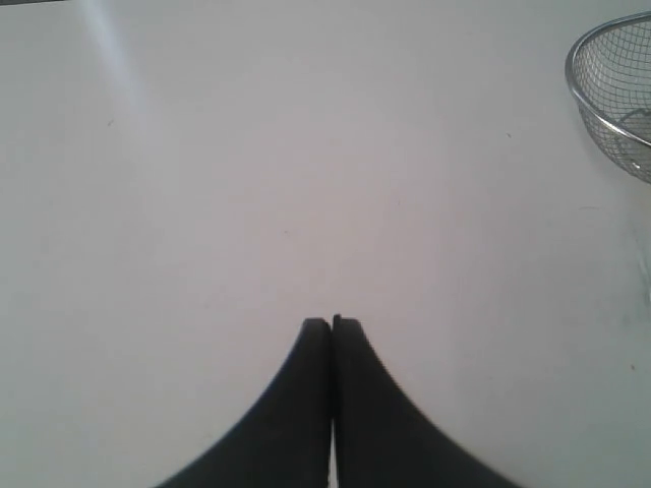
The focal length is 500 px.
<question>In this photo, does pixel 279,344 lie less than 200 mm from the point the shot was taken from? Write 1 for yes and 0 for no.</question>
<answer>0</answer>
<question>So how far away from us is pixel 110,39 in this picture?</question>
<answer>~608 mm</answer>
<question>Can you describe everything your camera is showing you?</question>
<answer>I'm looking at a pale, mostly bare surface with a few small dark specks and a soft streak of glare near the top left. A round metal mesh item with a shiny rim is partly in view at the upper right edge. My dark gripper fingers reach in from the bottom of the picture.</answer>
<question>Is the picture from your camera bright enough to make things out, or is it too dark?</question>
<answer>Bright enough</answer>
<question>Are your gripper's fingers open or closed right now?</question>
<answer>Closed, or very nearly</answer>
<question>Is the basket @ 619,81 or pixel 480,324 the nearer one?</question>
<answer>pixel 480,324</answer>
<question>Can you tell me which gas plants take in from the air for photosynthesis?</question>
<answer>Carbon dioxide</answer>
